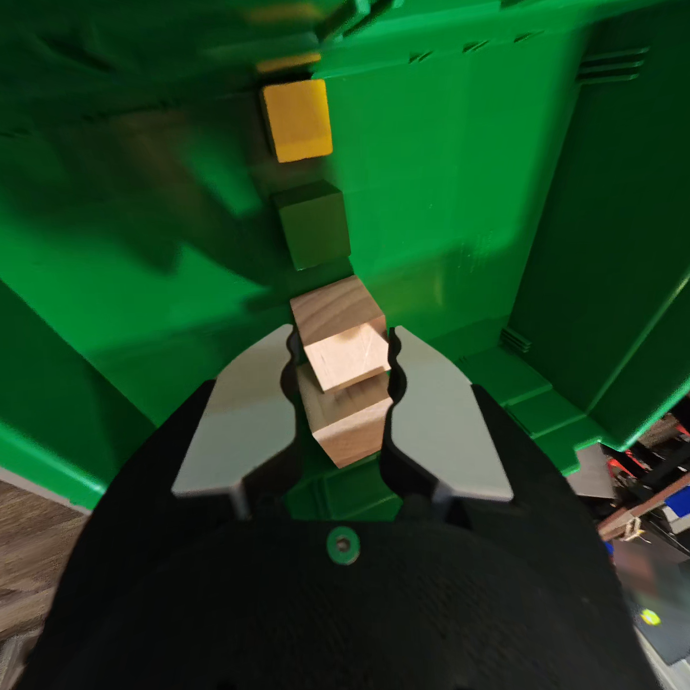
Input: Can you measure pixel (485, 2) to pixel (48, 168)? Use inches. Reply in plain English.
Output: About 5.4 inches.
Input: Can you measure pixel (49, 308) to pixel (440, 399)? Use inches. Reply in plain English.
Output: About 6.4 inches.
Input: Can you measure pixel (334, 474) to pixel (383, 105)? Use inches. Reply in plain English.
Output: About 7.7 inches.
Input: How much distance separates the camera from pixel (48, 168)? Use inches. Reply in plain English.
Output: Roughly 3.9 inches.
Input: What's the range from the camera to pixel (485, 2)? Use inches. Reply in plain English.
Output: It's about 2.6 inches away.
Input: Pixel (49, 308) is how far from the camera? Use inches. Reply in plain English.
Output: It's about 4.9 inches away.
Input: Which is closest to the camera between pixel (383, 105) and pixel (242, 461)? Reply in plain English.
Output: pixel (242, 461)
